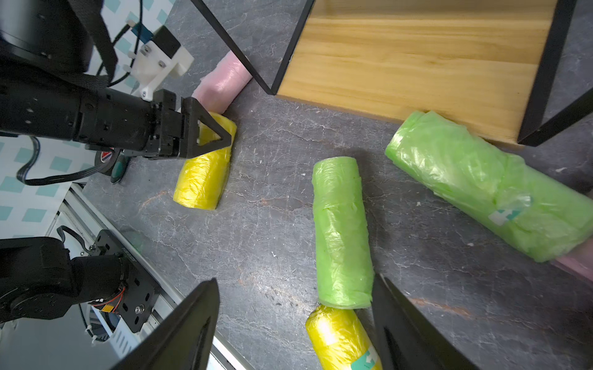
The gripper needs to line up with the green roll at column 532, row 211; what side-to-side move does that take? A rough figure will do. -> 18 cm to the right
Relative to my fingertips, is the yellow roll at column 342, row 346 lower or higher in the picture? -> lower
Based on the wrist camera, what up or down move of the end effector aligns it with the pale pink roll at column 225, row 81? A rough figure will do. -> 7 cm up
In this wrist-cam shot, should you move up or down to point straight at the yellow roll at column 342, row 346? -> down
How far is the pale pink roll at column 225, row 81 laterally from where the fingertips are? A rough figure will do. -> 11 cm to the left
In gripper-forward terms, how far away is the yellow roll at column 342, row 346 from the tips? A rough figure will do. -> 4 cm
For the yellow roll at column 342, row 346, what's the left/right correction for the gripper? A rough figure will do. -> 4 cm to the right
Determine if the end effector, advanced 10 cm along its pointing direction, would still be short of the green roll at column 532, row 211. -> no
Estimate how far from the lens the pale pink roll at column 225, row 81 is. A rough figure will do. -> 32 cm
